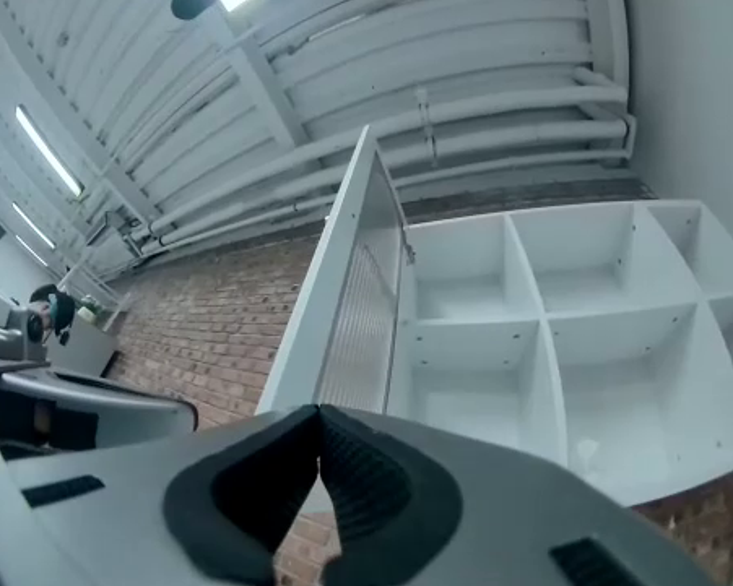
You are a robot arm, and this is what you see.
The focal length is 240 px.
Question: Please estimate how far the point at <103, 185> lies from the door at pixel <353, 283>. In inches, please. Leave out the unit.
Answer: 133.2

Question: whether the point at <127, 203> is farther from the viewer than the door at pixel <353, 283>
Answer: Yes.

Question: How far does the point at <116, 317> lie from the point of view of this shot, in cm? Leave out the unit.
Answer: 158.6

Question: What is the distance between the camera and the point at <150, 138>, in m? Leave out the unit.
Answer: 1.314

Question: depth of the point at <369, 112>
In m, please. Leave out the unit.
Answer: 1.238

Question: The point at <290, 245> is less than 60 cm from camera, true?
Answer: No.

